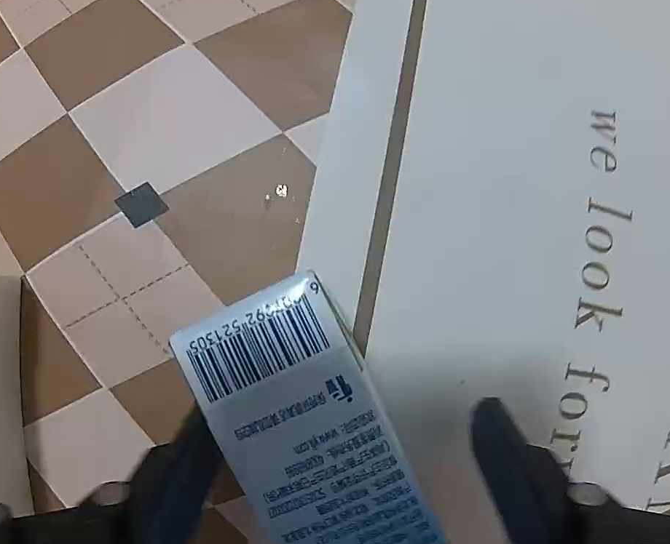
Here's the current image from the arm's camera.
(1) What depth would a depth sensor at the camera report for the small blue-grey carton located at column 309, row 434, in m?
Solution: Approximately 0.083 m.
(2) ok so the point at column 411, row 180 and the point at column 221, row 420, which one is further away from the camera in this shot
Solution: The point at column 411, row 180.
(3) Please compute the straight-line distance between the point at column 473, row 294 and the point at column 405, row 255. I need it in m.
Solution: Approximately 0.024 m.
